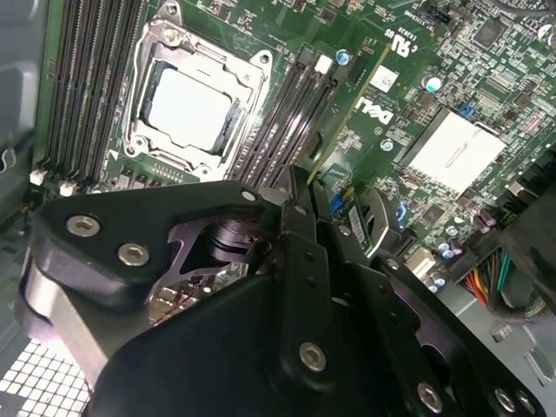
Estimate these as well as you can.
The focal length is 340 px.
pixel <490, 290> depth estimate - 22.8 centimetres
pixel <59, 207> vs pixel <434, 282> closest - Pixel <59, 207>
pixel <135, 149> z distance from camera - 23.1 centimetres
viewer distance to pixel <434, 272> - 27.2 centimetres
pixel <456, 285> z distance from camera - 25.3 centimetres
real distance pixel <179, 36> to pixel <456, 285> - 25.0 centimetres
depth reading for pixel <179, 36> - 18.9 centimetres
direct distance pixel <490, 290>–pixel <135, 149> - 25.6 centimetres
